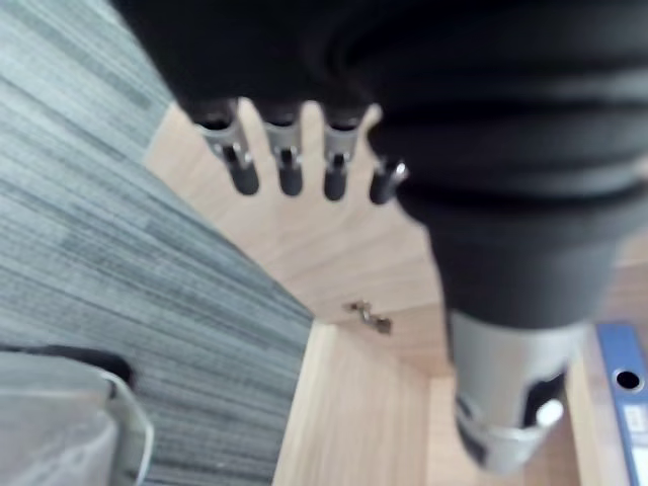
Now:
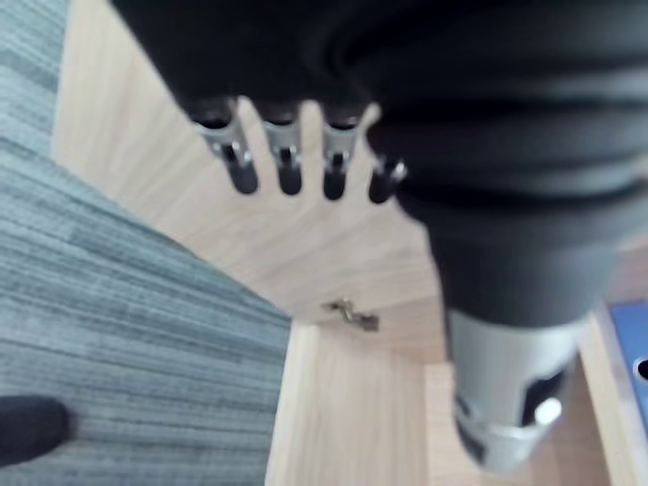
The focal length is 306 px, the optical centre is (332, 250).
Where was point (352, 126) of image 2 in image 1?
on the gripper
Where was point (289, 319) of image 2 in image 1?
[310, 318]
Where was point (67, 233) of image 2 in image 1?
[143, 223]
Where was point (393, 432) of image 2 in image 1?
[396, 434]
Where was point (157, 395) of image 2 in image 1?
[198, 366]
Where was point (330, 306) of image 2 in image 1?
[350, 306]
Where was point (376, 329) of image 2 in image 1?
[389, 333]
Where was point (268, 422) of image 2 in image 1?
[286, 407]
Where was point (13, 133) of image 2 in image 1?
[110, 139]
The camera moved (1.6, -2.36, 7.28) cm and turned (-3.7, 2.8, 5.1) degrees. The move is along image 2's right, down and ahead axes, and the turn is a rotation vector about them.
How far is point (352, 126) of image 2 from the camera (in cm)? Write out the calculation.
Same point in image 1: it moves with the camera, so can't triangulate
Depth by eye: about 9.8 cm
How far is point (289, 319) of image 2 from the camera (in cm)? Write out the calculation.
Same point in image 1: (310, 318)
Lens distortion: small
Corrected for the turn = (310, 318) rotated by (3.7, -2.8, -5.1) degrees = (301, 300)
Parallax in y = 300 - 319 = -19 px
Pixels from centre = 300 - 250 = 50 px
Depth = (focal length * move down - pixels from centre * move ahead) / parallax = (306 * (-2.36) - 50 * 7.28) / (-19) = (-722.16 - 364) / (-19) = -1086.16 / (-19) = 57.2 cm
